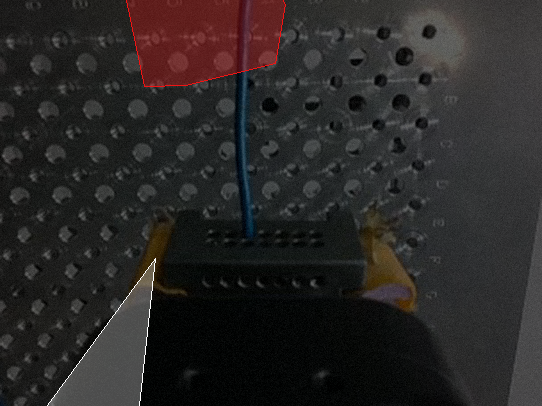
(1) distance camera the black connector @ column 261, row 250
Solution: Maybe 11.3 cm.
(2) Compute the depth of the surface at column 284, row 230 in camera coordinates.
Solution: 11.9 cm.
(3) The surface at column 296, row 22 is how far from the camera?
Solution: 24.1 cm from the camera.
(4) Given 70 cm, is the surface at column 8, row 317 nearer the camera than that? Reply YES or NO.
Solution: YES
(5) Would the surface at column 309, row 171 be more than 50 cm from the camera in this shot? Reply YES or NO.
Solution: NO
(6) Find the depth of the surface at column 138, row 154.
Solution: Estimated at 25.5 cm.
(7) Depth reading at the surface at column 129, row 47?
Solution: The surface at column 129, row 47 sits about 23.8 cm away.
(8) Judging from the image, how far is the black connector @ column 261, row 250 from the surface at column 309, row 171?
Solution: 16.4 cm or so.
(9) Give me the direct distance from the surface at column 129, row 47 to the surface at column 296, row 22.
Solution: Straight line: 7.5 cm.
